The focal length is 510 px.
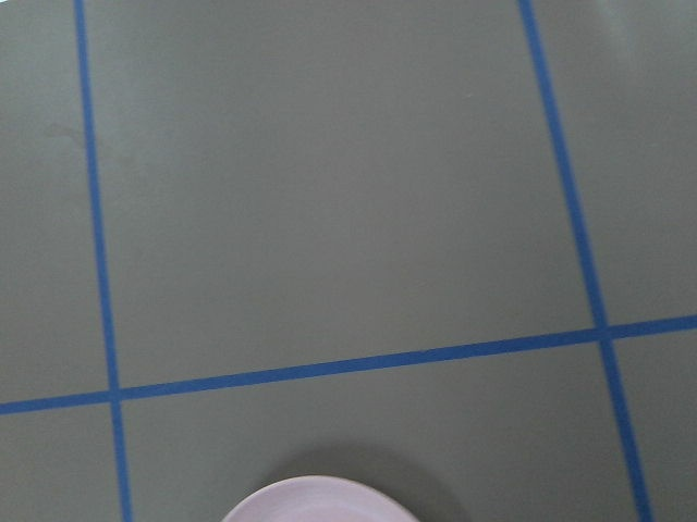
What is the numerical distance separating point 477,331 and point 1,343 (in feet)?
1.401

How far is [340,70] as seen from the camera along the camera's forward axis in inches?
17.08

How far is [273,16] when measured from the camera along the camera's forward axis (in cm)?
45.1

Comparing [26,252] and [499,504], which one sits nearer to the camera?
[499,504]

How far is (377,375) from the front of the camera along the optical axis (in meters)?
0.402

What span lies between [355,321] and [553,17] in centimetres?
29.3

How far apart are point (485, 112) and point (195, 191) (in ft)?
0.836

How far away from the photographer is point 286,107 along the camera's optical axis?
439mm

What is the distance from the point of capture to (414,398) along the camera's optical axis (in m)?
0.395

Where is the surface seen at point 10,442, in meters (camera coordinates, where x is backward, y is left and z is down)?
(-0.453, 0.305, 0.162)

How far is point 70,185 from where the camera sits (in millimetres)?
469

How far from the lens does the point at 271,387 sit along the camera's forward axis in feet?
1.364

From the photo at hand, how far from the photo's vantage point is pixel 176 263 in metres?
0.442

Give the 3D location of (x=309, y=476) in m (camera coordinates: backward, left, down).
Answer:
(-0.382, 0.029, 0.162)

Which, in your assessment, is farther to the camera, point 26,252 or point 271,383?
point 26,252

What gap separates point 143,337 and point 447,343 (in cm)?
26.0

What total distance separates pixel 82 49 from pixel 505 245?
0.433 meters

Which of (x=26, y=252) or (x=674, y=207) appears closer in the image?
(x=674, y=207)

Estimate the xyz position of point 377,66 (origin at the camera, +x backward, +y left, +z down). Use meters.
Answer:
(-0.428, -0.024, -0.167)

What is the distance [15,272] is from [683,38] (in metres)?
0.603

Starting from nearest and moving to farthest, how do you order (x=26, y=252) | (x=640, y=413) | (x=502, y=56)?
(x=640, y=413), (x=502, y=56), (x=26, y=252)

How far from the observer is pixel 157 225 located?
44.9cm

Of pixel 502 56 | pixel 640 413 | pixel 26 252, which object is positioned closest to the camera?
pixel 640 413
